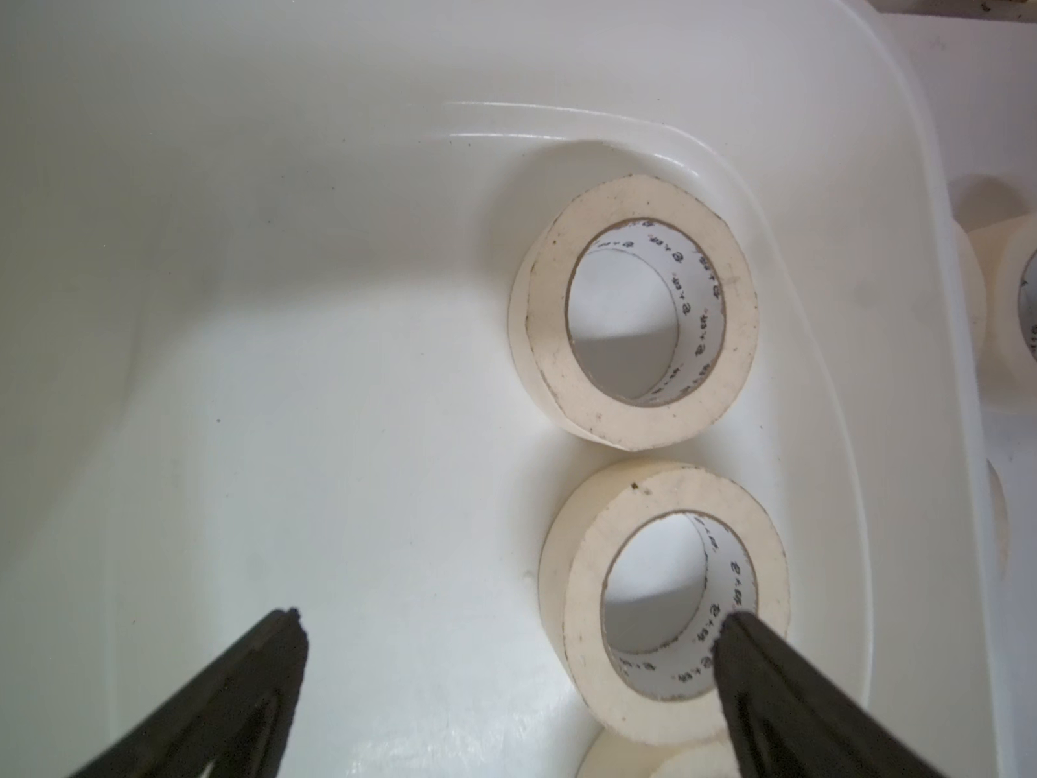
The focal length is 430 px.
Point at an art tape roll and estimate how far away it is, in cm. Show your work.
Position in the image: (637, 217)
Edges: (537, 238), (734, 398)
Span in the image = √((734 − 537)² + (398 − 238)²) = 254 px
Actual span ≈ 11.5 cm
Distance from the camera = focal length × actual span ÷ span in the image = 430 × 11.5 ÷ 254 = 19.5 cm
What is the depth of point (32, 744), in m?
0.116
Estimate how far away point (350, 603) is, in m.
0.200
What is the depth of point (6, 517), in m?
0.114
